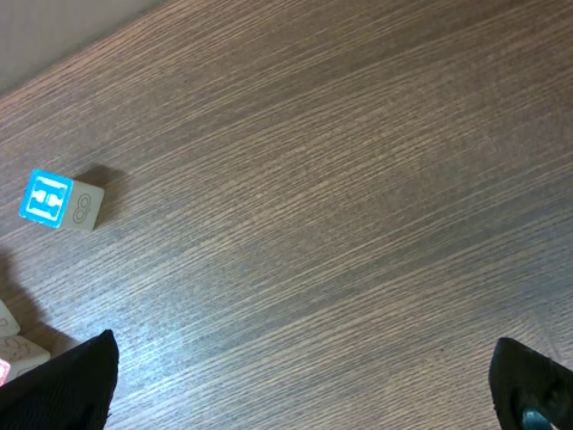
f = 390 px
Q: If the airplane cube seen at (1, 358) were removed, would the number of items to the left of the gripper, from the camera's view, go down?
A: Yes
Q: I want a half-size crop that excludes the airplane cube seen at (1, 358). Which half do I discard, right or left?
A: Left
Q: Moving the blue-faced cube seen at (62, 201) away from the photo's centre by pushing: which side is the pusher on, right or left?
A: Right
